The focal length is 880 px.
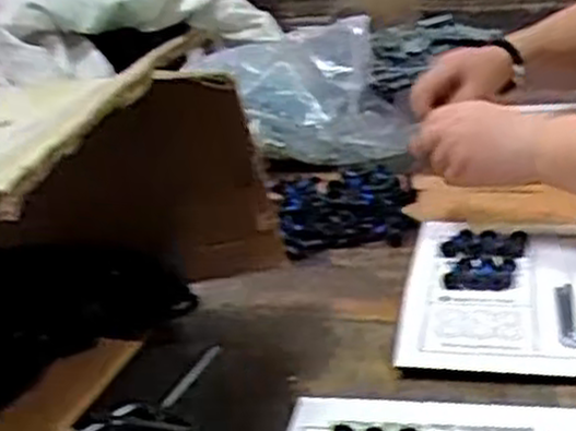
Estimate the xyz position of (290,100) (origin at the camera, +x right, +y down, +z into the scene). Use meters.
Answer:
(0.002, -0.121, 0.928)

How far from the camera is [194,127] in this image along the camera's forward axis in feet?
2.062

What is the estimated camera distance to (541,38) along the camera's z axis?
36.40 inches

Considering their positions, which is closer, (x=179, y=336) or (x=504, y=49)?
(x=179, y=336)

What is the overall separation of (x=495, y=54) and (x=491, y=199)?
0.171 m

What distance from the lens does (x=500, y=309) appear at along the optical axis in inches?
25.18

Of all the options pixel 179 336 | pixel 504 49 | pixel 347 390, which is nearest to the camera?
pixel 347 390

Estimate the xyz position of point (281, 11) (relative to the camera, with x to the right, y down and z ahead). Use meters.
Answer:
(-0.011, -0.337, 1.451)

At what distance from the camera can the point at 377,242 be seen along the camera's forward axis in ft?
2.499

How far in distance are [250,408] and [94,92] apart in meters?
0.229

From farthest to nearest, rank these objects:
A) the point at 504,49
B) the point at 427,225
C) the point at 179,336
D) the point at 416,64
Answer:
the point at 416,64
the point at 504,49
the point at 427,225
the point at 179,336

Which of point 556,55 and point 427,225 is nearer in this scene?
point 427,225

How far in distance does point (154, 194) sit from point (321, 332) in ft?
0.556

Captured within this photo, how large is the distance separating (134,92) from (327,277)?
282 mm

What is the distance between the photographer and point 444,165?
2.399 ft

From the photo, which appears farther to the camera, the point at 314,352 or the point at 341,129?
the point at 341,129

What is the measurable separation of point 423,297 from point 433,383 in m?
0.108

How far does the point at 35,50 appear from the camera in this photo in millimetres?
898

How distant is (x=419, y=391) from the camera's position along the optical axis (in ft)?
1.842

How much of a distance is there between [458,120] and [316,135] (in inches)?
8.84

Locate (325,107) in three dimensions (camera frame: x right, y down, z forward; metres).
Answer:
(0.038, -0.112, 0.907)

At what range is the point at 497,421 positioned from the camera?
52.5 cm

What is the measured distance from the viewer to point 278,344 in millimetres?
633
